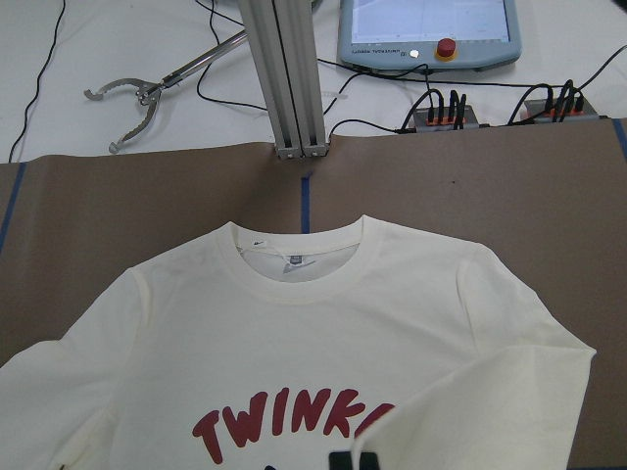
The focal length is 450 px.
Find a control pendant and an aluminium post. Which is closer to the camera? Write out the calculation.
Control pendant: at (426, 29), depth ≈ 77.2 cm
Aluminium post: at (285, 78), depth ≈ 47.6 cm
Depths: 47.6 < 77.2
Closer: aluminium post
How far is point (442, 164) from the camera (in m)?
0.573
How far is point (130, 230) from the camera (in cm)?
57.4
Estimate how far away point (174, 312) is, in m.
0.521
